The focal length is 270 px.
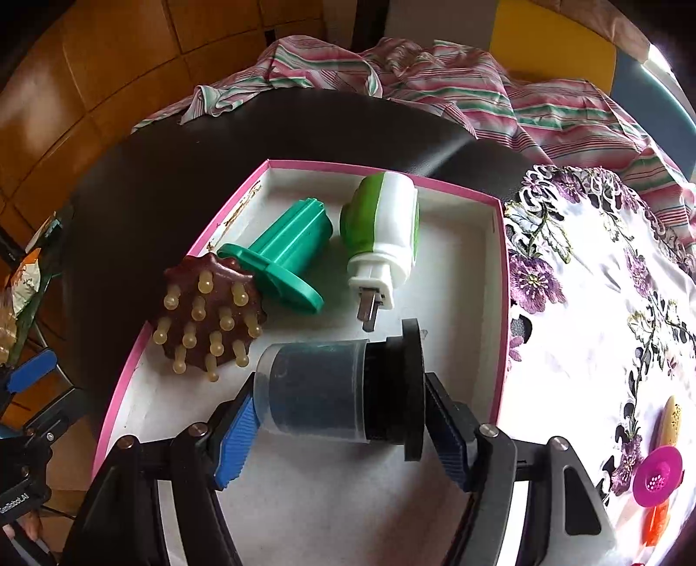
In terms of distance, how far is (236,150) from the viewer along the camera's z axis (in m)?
0.279

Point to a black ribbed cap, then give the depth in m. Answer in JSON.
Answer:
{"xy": [389, 392], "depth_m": 0.088}

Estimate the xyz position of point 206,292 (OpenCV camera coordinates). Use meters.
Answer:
(-0.059, -0.005, 0.105)

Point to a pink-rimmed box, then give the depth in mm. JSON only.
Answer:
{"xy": [505, 279], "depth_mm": 125}

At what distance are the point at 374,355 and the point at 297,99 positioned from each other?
18.20 inches

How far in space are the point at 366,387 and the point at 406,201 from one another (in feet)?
0.300

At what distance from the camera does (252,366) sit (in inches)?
5.58

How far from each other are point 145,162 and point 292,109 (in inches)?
10.90

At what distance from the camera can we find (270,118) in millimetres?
322

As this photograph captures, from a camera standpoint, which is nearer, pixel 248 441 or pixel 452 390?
pixel 248 441

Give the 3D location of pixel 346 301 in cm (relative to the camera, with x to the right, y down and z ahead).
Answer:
(0.2, -0.2, 15.6)

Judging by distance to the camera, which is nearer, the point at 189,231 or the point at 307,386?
the point at 307,386

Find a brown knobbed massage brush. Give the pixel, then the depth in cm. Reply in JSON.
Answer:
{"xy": [209, 314], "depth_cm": 11.1}

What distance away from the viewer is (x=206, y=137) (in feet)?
1.054

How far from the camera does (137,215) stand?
245mm

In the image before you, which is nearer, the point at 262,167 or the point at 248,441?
the point at 248,441

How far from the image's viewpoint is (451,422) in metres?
0.075

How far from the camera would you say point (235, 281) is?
0.114 m

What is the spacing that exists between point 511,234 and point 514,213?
29 millimetres

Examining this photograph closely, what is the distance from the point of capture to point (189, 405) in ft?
0.433

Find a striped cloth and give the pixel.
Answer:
(435, 74)

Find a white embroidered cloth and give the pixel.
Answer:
(609, 305)
